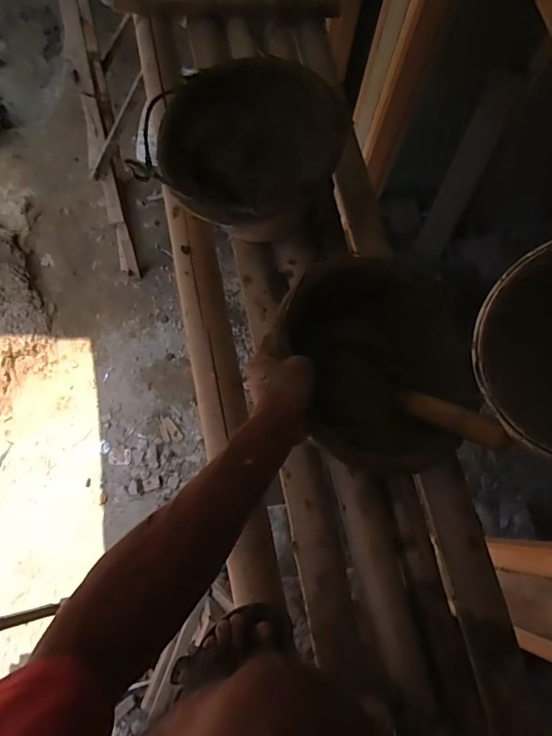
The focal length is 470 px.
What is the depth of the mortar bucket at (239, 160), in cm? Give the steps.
Opposite edges: (155, 95), (313, 193)
Real size ≈ 26.1 cm
Size in pixels = √((313 - 155)² + (193 - 95)²) = 186 px
Distance from the camera = focal length · real size / size in pixels = 470 · 26.1 / 186 = 66.0 cm
